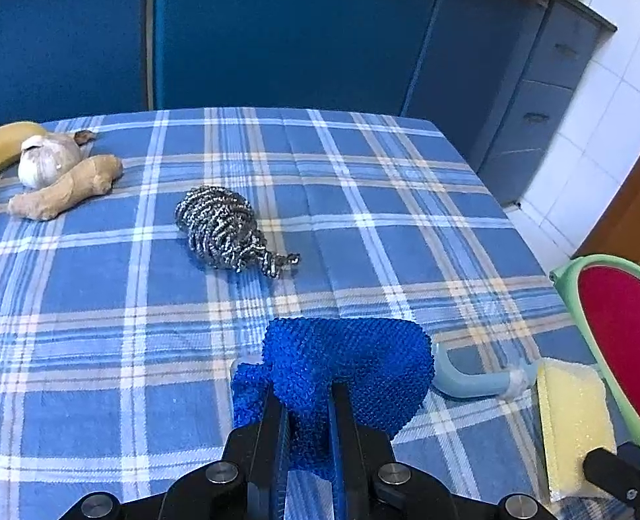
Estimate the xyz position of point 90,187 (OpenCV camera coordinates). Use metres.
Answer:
(-0.165, -0.055, 0.258)

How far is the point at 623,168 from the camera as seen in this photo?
3.309 ft

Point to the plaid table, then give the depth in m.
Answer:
[58,339], 0.185 m

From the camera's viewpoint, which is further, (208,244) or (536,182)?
(536,182)

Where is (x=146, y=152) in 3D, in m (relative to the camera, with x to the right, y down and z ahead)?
(-0.144, -0.091, 0.310)

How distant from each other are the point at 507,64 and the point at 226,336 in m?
0.908

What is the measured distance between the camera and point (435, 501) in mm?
64

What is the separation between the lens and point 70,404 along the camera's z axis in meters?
0.163

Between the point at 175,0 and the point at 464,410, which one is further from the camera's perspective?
the point at 175,0

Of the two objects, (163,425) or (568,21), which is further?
(568,21)

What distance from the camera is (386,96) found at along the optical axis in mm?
699

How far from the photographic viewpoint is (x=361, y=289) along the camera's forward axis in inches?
9.79

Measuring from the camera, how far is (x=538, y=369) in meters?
0.219

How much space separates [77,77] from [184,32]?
14.4 cm

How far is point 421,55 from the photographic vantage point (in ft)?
2.169

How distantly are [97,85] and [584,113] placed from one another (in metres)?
1.325

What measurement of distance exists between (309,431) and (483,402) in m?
0.144

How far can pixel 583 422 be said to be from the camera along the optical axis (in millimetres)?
186

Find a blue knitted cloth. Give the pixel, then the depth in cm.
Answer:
[355, 364], 12.2 cm
